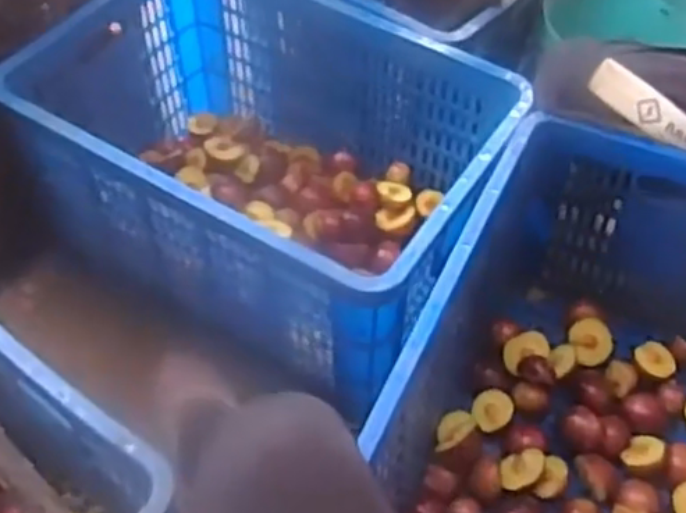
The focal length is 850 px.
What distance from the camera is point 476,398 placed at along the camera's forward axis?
1073mm

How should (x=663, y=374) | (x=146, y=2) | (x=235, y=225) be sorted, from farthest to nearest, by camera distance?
(x=146, y=2) > (x=663, y=374) > (x=235, y=225)

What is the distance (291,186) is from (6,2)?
0.429 m

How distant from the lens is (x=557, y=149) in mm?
997

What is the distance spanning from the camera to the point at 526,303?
3.996 feet

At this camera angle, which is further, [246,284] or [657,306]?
[657,306]

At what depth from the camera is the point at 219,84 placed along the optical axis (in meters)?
1.323

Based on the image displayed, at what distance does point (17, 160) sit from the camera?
3.640 ft

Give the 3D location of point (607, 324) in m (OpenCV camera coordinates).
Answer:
(0.352, 0.091, 1.122)

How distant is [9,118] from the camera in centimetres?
106.9

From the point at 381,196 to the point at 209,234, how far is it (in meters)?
0.354

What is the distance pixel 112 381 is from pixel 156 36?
19.62 inches

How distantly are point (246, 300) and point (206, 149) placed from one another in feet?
1.036

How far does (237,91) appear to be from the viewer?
1.322m

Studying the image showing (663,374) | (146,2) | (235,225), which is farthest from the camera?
(146,2)

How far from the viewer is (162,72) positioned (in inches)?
50.40

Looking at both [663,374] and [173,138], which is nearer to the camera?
[663,374]

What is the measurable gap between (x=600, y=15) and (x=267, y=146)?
21.40 inches

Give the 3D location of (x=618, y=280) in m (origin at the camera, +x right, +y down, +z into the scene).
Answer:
(0.362, 0.031, 1.108)

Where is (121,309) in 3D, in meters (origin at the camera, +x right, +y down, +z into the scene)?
(-0.310, 0.074, 1.219)

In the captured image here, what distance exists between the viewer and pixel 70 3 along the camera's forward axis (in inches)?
43.90

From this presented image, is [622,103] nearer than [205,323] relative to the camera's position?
Yes

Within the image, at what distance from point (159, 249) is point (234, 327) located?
5.22 inches
